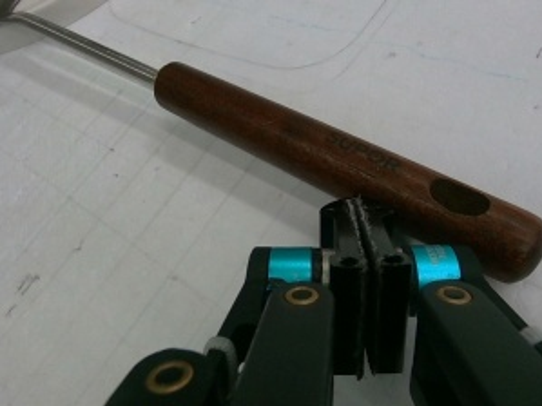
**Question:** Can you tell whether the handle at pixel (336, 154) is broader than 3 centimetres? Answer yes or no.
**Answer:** no

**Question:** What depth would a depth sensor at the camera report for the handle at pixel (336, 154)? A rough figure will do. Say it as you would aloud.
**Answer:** eleven centimetres

